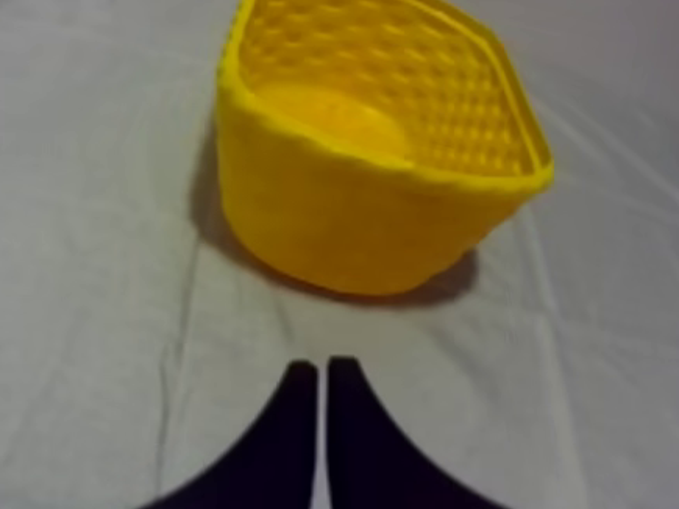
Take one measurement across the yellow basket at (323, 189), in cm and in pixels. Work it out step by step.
Physical span ≈ 15.0 cm
Opposite edges: (219, 86), (536, 192)
Span in pixels = √((536 - 219)² + (192 - 86)²) = 334 px
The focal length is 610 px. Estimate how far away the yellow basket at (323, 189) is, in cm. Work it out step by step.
Depth = focal length × physical span / span in pixels = 610 × 15.0 / 334 = 27.4 cm
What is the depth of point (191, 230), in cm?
32.1
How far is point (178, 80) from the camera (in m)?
0.403
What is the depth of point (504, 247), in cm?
40.0
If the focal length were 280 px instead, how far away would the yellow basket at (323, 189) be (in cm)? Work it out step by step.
Depth = focal length × physical span / span in pixels = 280 × 15.0 / 334 = 12.6 cm
